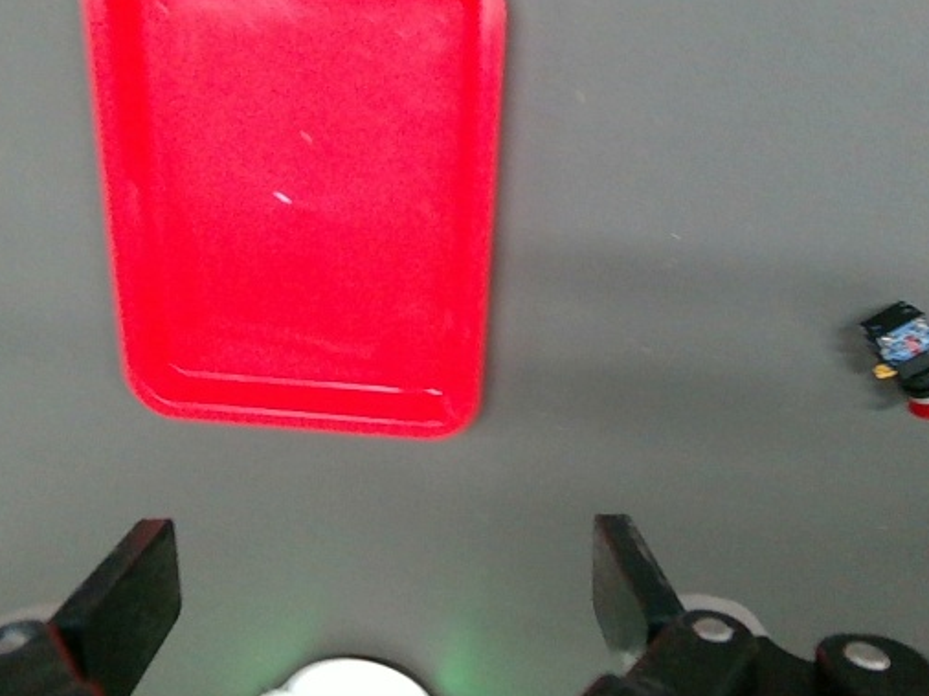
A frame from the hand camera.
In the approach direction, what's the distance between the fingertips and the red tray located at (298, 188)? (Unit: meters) I'd say 0.347 meters.
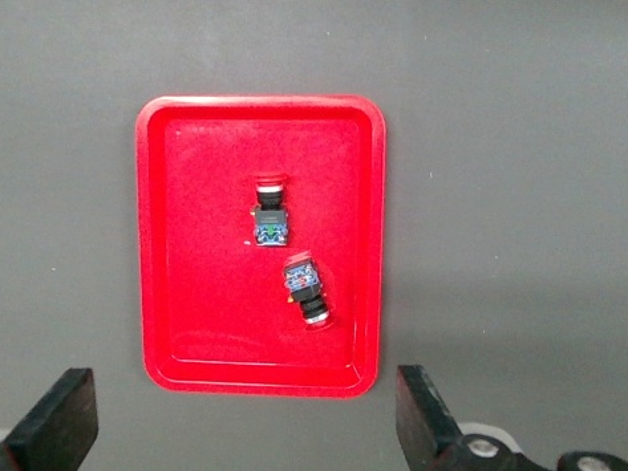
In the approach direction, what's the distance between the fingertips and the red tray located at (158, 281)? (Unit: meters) I'd say 0.422 meters.
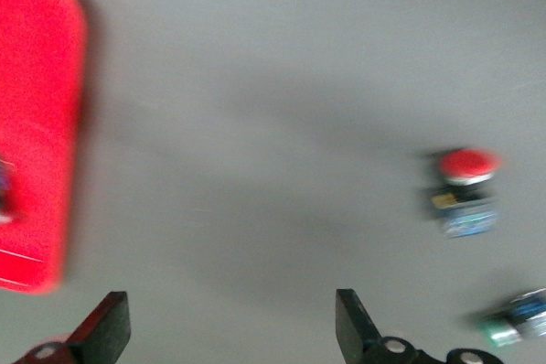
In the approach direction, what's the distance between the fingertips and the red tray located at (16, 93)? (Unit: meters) I'd say 0.164 meters.
